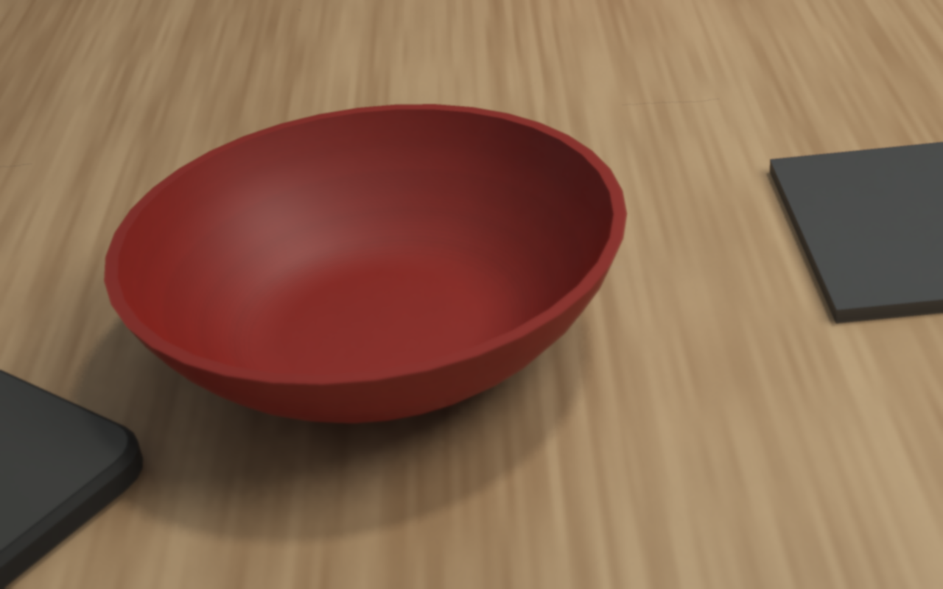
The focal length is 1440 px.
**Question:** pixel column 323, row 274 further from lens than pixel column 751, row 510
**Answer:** yes

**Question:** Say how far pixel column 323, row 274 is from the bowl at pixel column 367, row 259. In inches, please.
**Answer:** around 0.5 inches

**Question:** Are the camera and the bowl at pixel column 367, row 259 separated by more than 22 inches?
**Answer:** no

